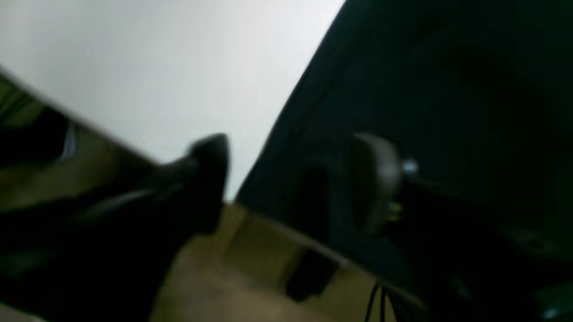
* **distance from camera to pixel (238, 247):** 926 millimetres
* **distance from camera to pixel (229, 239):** 923 millimetres
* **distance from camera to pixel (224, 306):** 934 millimetres
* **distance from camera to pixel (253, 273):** 935 millimetres
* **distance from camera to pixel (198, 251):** 922 millimetres
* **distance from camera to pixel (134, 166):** 864 millimetres
